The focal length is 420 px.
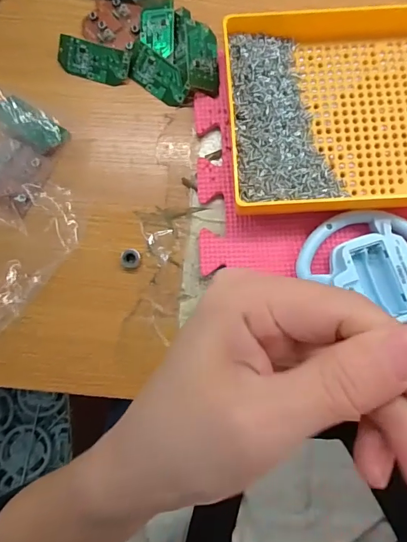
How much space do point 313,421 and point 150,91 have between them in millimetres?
298

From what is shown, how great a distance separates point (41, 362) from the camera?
0.318 metres

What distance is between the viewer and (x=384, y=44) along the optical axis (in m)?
0.319

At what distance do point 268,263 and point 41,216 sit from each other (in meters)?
0.177

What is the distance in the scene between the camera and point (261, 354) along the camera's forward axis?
136 mm

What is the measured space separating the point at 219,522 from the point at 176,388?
0.219 meters

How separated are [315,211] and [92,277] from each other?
6.81 inches

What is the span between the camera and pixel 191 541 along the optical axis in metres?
0.317

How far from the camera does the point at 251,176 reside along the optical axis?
300mm

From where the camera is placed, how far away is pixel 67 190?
1.078 ft

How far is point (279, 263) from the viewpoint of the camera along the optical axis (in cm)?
31.2

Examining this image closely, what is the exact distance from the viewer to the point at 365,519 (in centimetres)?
30.9

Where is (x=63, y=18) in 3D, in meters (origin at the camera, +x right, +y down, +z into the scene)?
(-0.121, -0.221, 0.351)

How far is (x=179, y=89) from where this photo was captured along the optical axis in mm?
329

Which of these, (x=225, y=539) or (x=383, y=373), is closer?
(x=383, y=373)

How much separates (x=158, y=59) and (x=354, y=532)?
0.372m

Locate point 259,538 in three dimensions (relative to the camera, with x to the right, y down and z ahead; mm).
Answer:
(38, 179, 302)

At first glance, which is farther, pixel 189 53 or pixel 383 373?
pixel 189 53

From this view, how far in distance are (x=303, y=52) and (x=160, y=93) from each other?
118mm

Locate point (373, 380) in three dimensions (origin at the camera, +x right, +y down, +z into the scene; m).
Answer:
(0.047, 0.030, 0.119)
